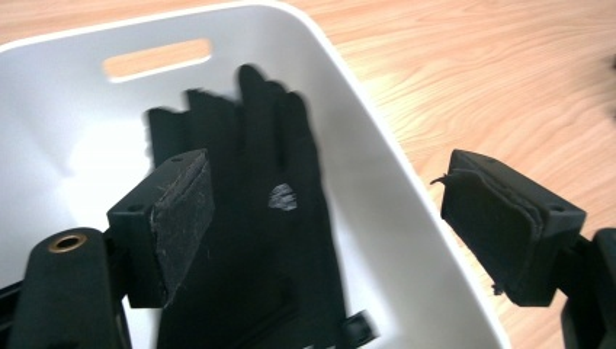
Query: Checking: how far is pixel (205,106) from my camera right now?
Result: about 26.4 centimetres
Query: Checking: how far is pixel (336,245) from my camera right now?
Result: about 24.6 centimetres
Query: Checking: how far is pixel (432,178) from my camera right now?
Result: about 29.4 centimetres
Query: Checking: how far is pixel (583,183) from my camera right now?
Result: about 32.5 centimetres
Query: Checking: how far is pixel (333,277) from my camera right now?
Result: about 23.3 centimetres
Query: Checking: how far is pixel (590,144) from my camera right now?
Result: about 35.1 centimetres
